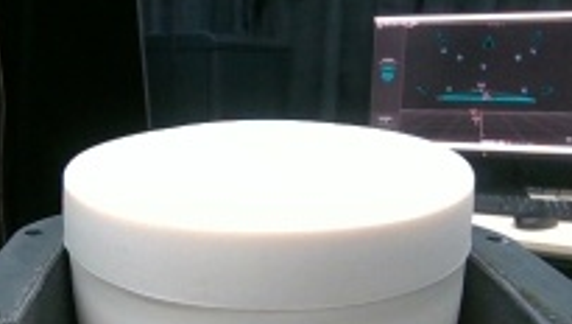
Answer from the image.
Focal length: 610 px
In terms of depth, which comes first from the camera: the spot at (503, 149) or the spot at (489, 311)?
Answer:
The spot at (489, 311).
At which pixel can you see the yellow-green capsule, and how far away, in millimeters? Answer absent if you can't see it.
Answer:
absent
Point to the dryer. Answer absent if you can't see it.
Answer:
absent
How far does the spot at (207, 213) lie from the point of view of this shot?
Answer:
65 millimeters.
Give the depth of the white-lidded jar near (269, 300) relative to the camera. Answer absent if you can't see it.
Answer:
65 millimeters.
